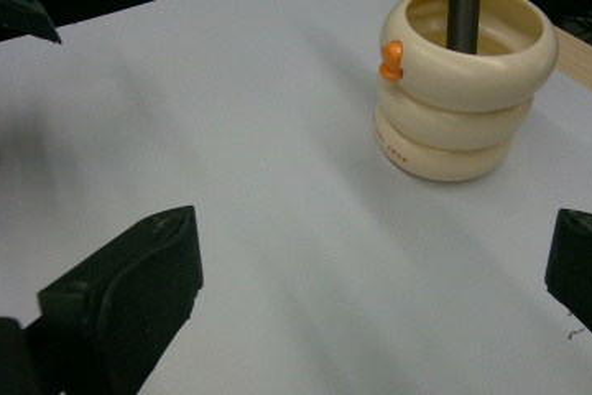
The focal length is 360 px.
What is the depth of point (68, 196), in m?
0.256
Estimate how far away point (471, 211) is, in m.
0.244
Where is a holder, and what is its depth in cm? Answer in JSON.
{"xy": [464, 91], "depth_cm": 18.8}
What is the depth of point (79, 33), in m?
0.375
